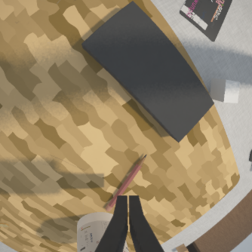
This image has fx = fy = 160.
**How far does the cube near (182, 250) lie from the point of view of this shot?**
25.5 cm.

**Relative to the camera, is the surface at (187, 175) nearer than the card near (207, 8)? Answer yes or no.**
No.

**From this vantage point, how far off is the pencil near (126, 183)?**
17.4 cm.

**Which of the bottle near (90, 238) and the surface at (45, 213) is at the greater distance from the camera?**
The surface at (45, 213).

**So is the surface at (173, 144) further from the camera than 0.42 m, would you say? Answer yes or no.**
No.

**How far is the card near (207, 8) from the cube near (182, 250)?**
40.8 cm.

